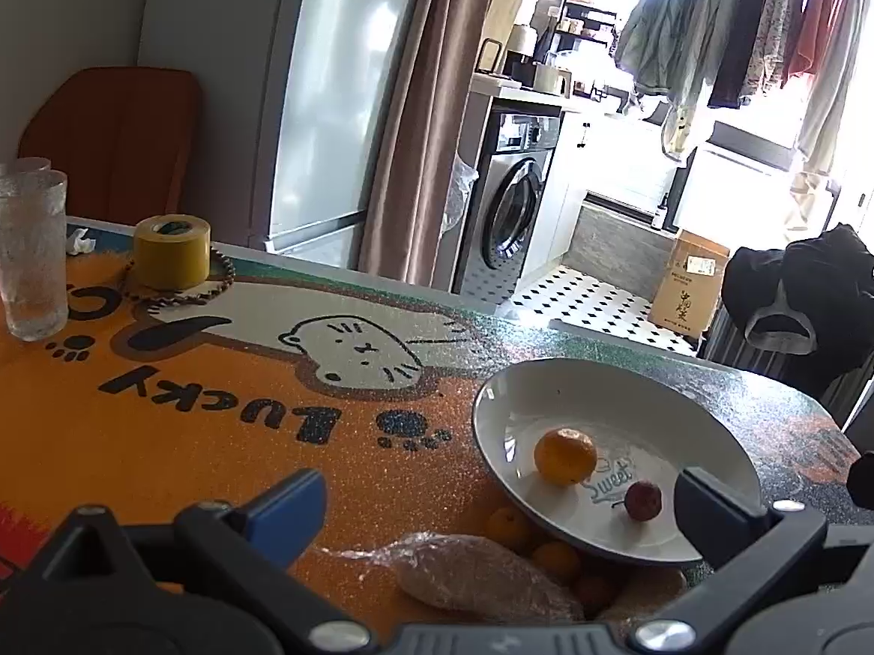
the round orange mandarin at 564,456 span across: 4.1 cm
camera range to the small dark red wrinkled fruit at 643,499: 33.3 cm
